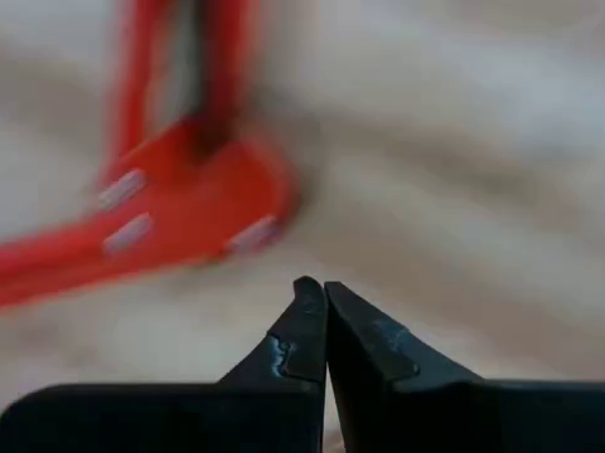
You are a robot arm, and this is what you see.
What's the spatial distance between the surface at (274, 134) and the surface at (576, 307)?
108 millimeters
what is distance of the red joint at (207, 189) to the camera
133 millimeters
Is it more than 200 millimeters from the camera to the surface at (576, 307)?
no
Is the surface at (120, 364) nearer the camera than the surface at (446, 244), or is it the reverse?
the surface at (446, 244)
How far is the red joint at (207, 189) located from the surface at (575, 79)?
109 millimeters
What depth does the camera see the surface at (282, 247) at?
142 millimeters
